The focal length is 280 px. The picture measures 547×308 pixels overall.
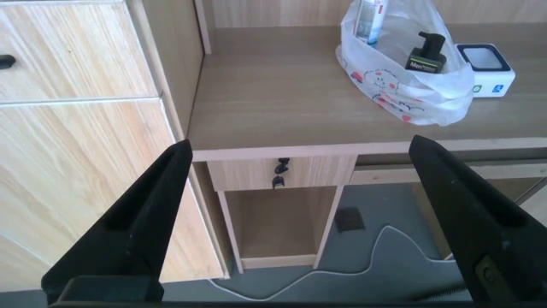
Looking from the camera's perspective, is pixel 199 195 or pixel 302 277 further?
pixel 302 277

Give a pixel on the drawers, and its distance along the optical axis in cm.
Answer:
[283,171], 52.7 cm

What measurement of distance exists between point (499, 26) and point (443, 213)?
3.233 ft

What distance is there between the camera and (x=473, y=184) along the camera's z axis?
0.310 feet

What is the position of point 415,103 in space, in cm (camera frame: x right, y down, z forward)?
(25.1, -10.2, 48.9)

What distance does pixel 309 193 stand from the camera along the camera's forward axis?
3.316ft

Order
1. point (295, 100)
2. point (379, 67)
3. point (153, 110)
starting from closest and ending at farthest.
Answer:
point (153, 110)
point (379, 67)
point (295, 100)

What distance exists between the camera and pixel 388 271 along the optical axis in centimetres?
102.2

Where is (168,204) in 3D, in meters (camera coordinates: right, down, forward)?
(-0.038, 0.016, 0.103)

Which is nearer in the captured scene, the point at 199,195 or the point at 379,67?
the point at 379,67

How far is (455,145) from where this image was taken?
0.508 meters

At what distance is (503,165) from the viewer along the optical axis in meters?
0.594

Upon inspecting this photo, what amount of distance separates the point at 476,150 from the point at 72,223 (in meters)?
0.877

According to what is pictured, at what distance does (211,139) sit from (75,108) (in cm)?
20.2

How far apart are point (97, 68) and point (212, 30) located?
1.342ft

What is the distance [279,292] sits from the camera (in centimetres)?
98.0

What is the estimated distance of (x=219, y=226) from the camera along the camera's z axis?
760 millimetres

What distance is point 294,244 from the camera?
96.0 centimetres
